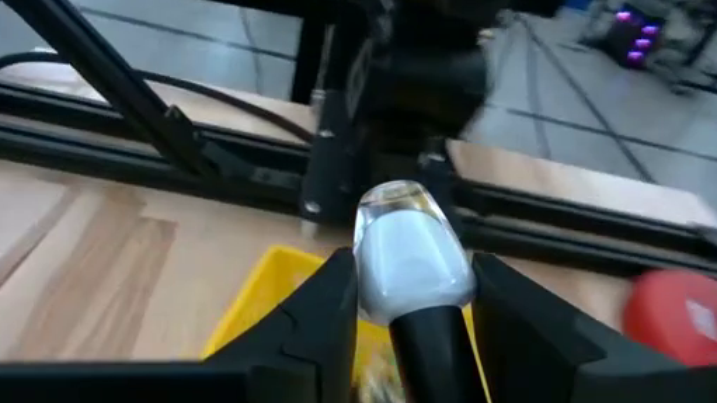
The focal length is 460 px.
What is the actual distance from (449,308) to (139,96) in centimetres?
28.8

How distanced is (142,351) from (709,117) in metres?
4.44

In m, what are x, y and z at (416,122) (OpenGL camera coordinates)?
(0.040, 0.055, -0.315)

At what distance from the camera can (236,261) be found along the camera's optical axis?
1.032 feet

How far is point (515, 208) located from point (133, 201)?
0.32 meters

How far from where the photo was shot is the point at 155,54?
2.28m

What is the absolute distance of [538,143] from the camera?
247.8 cm

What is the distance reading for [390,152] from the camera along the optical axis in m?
0.33

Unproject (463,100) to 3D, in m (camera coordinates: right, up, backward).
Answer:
(0.068, 0.065, -0.290)

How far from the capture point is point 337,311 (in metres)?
0.07

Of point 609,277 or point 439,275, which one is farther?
point 609,277

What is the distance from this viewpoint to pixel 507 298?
0.257 feet

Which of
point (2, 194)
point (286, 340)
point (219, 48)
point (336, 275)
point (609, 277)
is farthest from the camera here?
point (219, 48)

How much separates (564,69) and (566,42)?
88.5 cm

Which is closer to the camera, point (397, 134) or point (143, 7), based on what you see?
point (397, 134)

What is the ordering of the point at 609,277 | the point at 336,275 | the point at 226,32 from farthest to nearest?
the point at 226,32, the point at 609,277, the point at 336,275

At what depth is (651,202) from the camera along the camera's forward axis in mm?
503

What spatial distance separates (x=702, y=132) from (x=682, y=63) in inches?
52.96

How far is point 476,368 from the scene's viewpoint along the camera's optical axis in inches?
3.40

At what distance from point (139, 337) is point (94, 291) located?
0.04 m

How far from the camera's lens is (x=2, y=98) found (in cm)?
36.9

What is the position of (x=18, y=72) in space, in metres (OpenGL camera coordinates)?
(-0.313, 0.119, -0.423)

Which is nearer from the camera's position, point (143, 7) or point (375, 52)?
point (375, 52)
